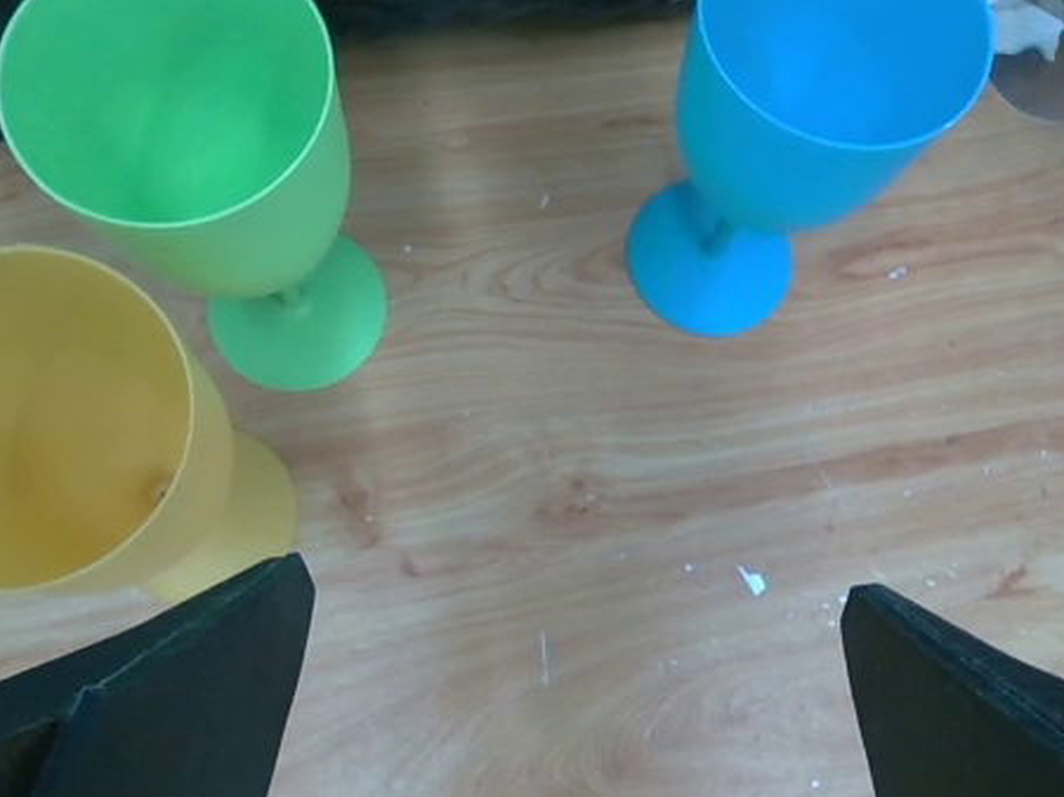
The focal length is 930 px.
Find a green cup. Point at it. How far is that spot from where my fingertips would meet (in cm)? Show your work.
Where the fingertips would meet: pixel (573, 592), depth ≈ 14.9 cm
Green cup: pixel (163, 78), depth ≈ 28.3 cm
Ahead = object depth - fingertip depth = 28.3 - 14.9 = 13.4 cm
Right of the fingertips ≈ -12.8 cm
Down from the fingertips ≈ -14.2 cm
Distance = √(ahead² + right² + down²) = √(13.4² + (-12.8)² + (-14.2)²) = 23.3 cm
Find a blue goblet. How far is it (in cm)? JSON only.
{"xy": [838, 50], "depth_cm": 31.0}
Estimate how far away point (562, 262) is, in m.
0.41
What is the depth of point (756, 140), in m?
0.26
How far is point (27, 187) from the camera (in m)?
0.39
